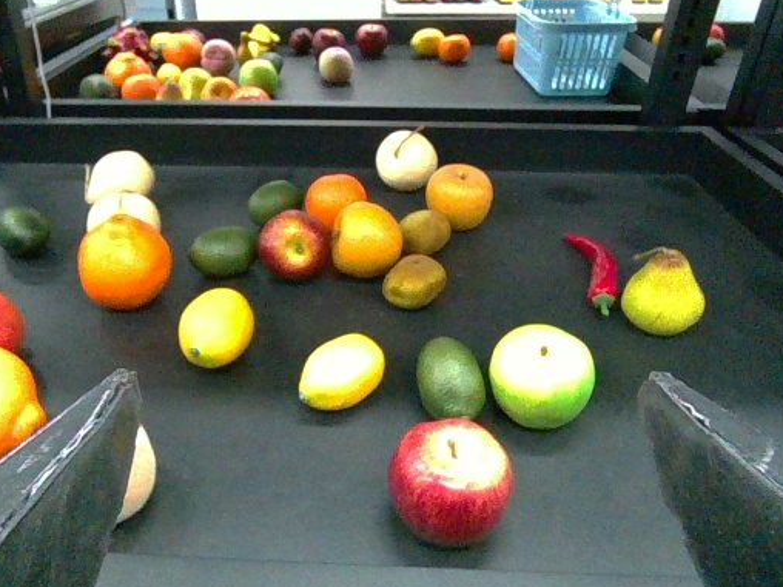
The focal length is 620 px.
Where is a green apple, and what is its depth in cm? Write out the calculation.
Location: (540, 375)
Edge pixels: (492, 352), (590, 401)
Apparent size = √((590 - 492)² + (401 - 352)²) = 110 px
Real size ≈ 8.8 cm
Distance from the camera = focal length × real size / apparent size = 620 × 8.8 / 110 = 49.6 cm
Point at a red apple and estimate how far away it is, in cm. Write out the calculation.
Location: (449, 478)
Edge pixels: (450, 418), (450, 546)
Apparent size = 546 - 418 = 128 px
Real size ≈ 8.5 cm
Distance from the camera = focal length × real size / apparent size = 620 × 8.5 / 128 = 41.2 cm
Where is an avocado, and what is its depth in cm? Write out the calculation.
Location: (449, 378)
Edge pixels: (416, 377), (483, 377)
Apparent size = 483 - 416 = 67 px
Real size ≈ 5.7 cm
Distance from the camera = focal length × real size / apparent size = 620 × 5.7 / 67 = 52.7 cm
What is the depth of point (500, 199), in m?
0.899
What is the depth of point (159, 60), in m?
1.604
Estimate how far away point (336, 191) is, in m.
0.792
